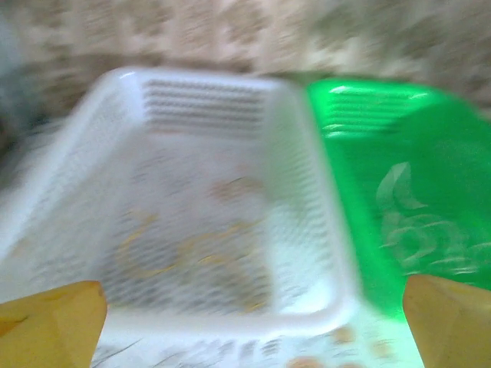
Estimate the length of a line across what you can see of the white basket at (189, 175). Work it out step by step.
Real span ≈ 27.1 cm
Edge pixels: (8, 204), (337, 204)
Span in the image = 337 - 8 = 329 px
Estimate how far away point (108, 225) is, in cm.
33.7
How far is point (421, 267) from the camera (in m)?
0.348
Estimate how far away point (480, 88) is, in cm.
53.8
